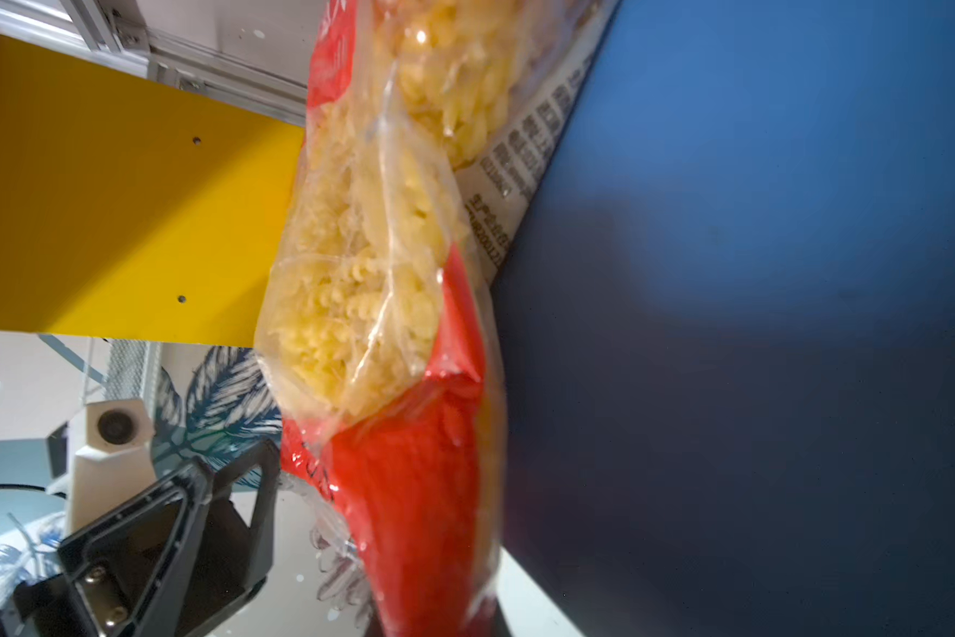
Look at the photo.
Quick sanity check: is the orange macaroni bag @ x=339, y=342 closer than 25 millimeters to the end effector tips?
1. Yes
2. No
2

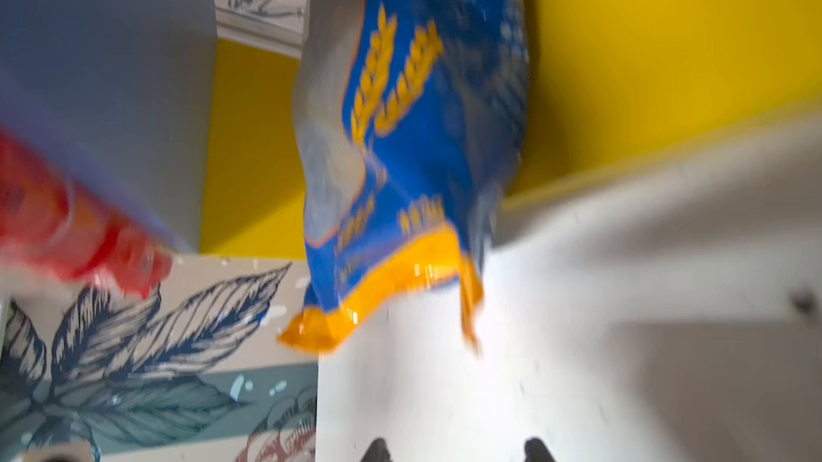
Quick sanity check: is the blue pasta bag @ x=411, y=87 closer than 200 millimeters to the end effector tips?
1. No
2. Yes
2

